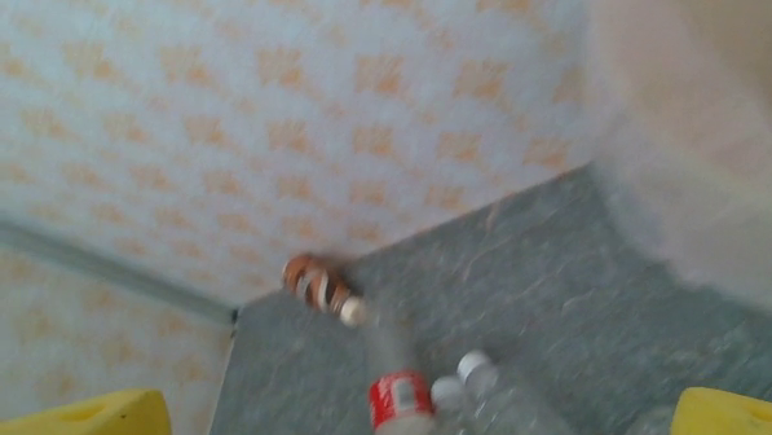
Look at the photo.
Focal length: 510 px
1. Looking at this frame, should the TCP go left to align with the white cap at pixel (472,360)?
No
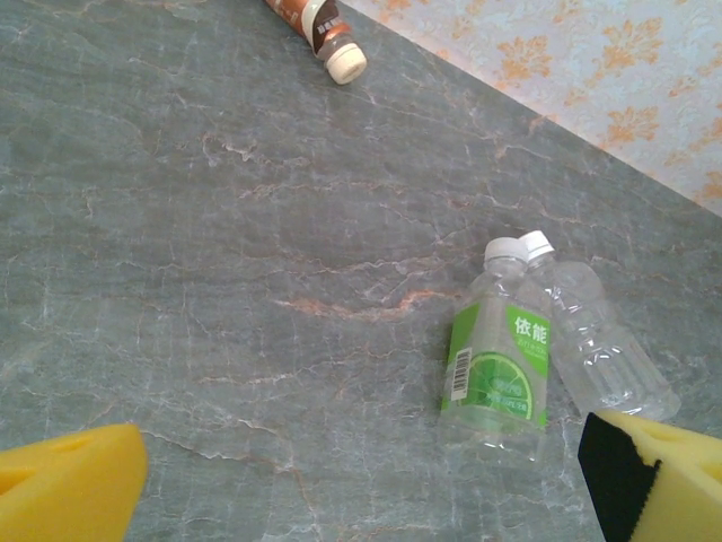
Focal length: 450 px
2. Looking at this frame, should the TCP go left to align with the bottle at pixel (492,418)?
No
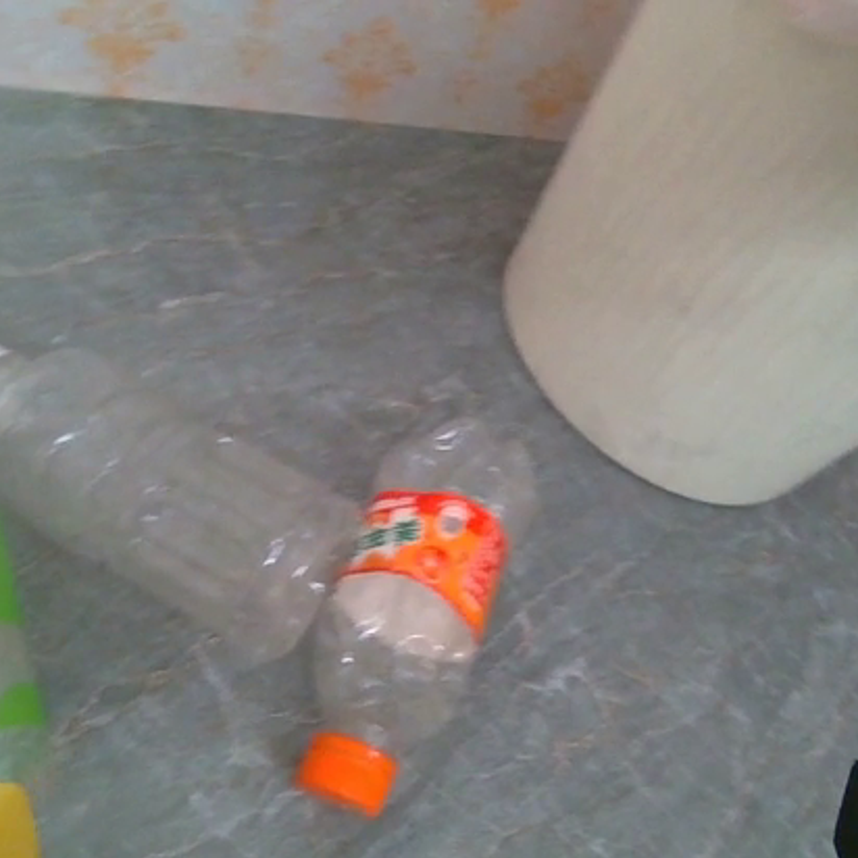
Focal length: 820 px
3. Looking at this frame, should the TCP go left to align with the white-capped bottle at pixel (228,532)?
Yes
